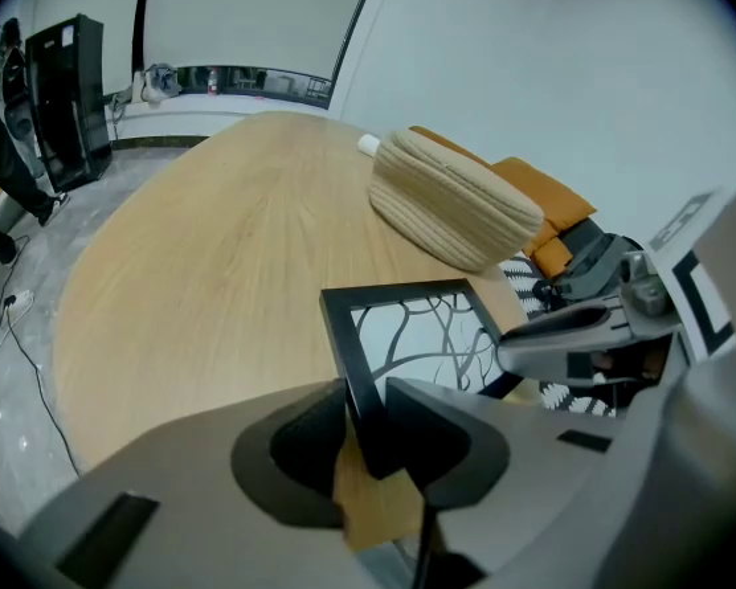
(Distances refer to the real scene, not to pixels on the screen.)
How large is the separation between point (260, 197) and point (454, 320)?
0.227 metres

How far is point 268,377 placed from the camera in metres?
0.098

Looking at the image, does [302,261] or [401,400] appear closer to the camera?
[401,400]

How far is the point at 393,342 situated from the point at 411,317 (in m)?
0.027

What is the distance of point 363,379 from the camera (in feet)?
0.395

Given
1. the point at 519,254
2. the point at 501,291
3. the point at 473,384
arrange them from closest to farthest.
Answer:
the point at 473,384, the point at 501,291, the point at 519,254

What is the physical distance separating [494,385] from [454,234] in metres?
0.149

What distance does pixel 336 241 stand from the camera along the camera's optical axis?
18.1 cm

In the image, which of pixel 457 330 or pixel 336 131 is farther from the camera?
pixel 336 131

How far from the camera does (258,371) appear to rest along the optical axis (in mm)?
98

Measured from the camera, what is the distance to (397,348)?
5.07 inches

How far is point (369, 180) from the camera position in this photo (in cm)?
29.7

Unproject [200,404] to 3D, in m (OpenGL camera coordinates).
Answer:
(-0.084, -0.058, -0.077)

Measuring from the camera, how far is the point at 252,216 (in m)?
0.163

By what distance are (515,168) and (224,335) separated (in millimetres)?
1129

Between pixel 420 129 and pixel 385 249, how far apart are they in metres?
0.843

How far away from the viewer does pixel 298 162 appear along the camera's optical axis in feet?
0.862

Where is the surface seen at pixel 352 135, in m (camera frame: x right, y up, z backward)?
(-0.043, 0.475, -0.493)

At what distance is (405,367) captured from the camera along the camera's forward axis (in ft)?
0.429

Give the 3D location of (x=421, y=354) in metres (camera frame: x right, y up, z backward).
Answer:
(0.036, -0.041, -0.133)

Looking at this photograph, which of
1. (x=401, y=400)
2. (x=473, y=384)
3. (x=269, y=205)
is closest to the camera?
(x=401, y=400)

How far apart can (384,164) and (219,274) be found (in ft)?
0.668

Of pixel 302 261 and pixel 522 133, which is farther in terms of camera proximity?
pixel 522 133
